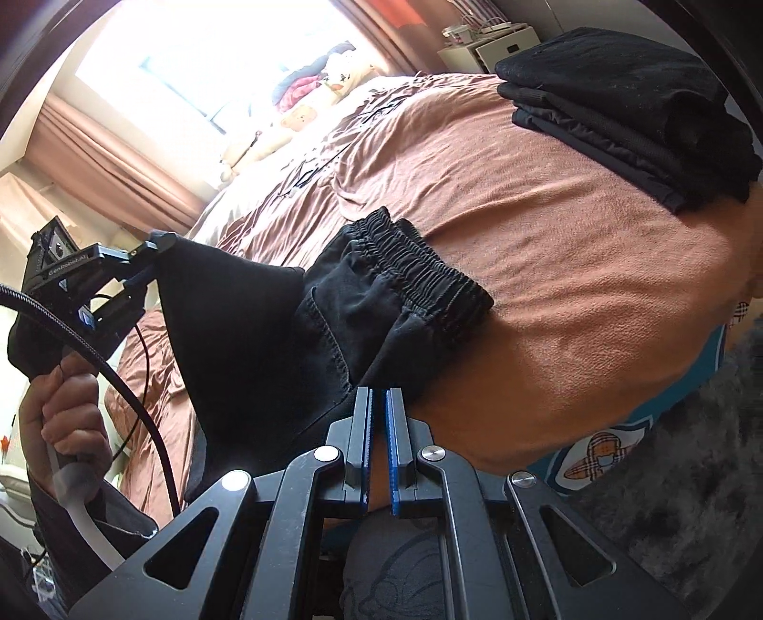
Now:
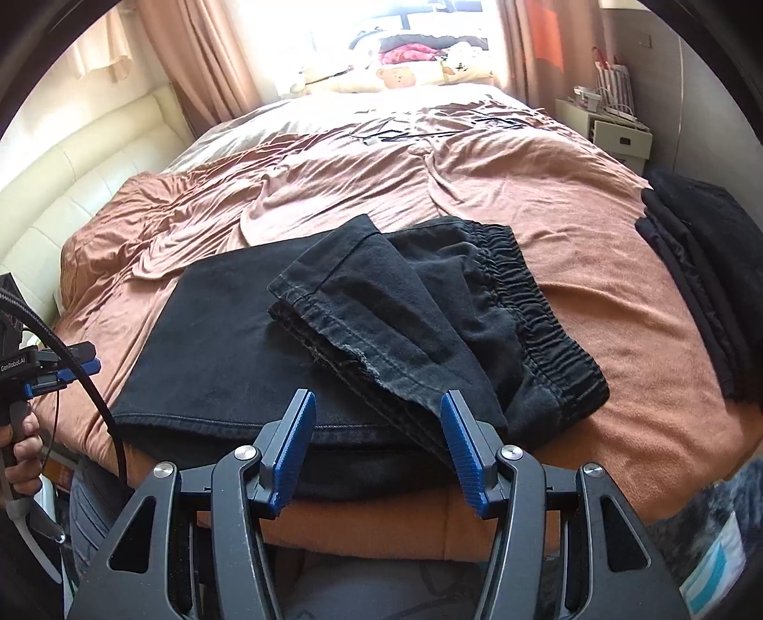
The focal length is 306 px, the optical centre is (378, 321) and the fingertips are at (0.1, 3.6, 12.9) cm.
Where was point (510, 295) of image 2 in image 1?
[388, 260]
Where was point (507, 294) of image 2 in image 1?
[386, 260]
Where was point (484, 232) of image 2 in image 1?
[365, 223]
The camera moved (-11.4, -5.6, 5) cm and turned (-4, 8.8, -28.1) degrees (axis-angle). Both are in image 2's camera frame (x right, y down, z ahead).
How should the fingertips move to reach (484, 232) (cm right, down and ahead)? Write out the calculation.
Match in image 1: (365, 223)
Lens distortion: small
Without the rotation = (365, 223) rotated by (4, -8.8, 28.1) degrees = (373, 193)
Shift in x = 373 - 484 = -111 px
Pixels from centre = 373 - 378 = -5 px
Depth = (focal length · move right - pixels from centre · move ahead) / shift = (306 · (-11.4) - (-5) · 5) / (-111) = (-3488.4 - (-25)) / (-111) = -3463.4 / (-111) = 31.2 cm
Right of the camera ≈ 11.7 cm
Down from the camera ≈ -9.8 cm
Offset = (right, down, depth) - fingertips = (11.7, -9.8, 31.2) - (0.1, 3.6, 12.9) = (11.6, -13.4, 18.3) cm
Would the fingertips close on that exact spot? no
